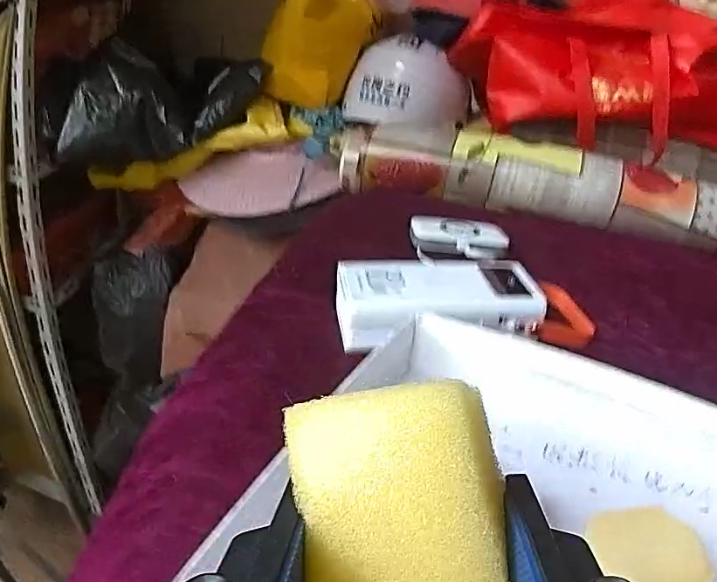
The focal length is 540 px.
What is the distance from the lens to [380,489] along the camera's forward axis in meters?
0.095

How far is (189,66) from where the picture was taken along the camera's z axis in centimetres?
104.4

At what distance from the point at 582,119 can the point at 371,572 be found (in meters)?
0.701

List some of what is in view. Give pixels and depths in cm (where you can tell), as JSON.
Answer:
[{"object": "metal rack", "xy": [4, 228]}, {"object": "shallow white box", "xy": [677, 420], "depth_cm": 27.5}, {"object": "upright yellow sponge", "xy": [402, 524], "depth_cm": 9.3}, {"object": "patterned roll", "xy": [633, 193], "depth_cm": 60.3}]

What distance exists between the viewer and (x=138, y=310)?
0.913 meters

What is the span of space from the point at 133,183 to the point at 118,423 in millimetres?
512

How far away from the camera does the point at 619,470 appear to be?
0.275m

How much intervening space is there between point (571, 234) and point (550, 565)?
578 millimetres

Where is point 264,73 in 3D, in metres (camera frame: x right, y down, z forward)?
(-0.159, -0.360, 0.832)

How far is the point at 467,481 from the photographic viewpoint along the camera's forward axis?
0.097 metres

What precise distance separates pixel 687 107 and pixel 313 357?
24.99 inches

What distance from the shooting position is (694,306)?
0.473 metres

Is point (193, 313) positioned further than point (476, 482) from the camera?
Yes

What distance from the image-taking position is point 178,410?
12.10 inches

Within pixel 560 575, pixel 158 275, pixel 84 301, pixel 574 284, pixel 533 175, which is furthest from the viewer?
pixel 84 301

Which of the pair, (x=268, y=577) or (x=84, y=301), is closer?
(x=268, y=577)

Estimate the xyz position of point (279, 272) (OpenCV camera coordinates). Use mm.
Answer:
(-68, -16, 462)

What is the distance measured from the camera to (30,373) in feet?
2.390
